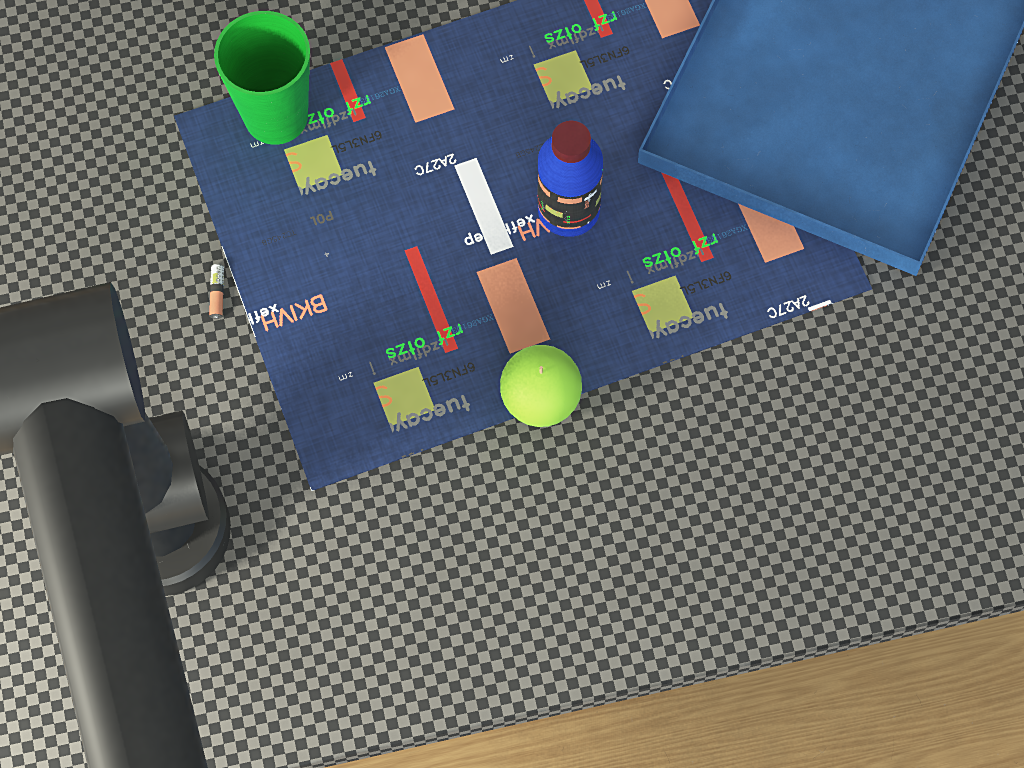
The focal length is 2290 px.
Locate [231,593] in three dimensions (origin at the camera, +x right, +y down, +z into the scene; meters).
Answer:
(-0.216, 0.161, 1.767)

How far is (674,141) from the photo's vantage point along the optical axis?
1.896 m

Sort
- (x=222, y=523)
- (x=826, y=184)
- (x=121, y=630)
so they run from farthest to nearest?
(x=826, y=184)
(x=222, y=523)
(x=121, y=630)

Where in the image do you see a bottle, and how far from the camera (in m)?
(569, 180), 1.781 m

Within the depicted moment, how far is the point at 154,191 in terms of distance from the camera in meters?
1.889

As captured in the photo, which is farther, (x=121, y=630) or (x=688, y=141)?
(x=688, y=141)

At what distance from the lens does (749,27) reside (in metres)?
1.933

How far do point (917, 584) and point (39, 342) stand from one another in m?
0.778

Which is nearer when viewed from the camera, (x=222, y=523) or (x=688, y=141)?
(x=222, y=523)

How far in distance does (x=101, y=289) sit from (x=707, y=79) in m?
0.764

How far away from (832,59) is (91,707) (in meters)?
0.953

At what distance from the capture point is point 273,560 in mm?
1776

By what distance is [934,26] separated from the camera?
1.932 meters

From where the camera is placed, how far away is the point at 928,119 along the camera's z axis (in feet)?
6.237

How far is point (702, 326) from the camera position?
1840mm

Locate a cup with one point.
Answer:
(265, 66)

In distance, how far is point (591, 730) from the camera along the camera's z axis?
8.284ft

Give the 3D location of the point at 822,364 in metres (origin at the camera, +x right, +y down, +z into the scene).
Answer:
(0.248, -0.016, 1.830)

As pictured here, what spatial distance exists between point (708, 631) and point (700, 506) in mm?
100
